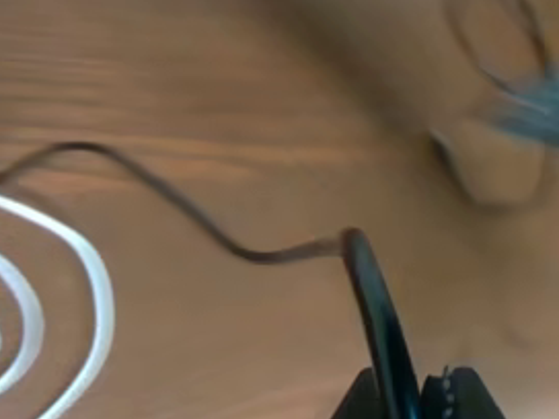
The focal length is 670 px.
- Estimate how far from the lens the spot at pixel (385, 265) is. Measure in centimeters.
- 58.0 centimeters
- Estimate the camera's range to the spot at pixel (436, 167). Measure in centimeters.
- 64.4 centimeters
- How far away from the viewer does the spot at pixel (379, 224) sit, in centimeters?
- 58.7 centimeters
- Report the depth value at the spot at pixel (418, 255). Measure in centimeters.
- 60.4 centimeters
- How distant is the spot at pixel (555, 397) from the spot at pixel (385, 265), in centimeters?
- 26.4 centimeters
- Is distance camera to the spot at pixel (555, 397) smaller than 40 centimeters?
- No
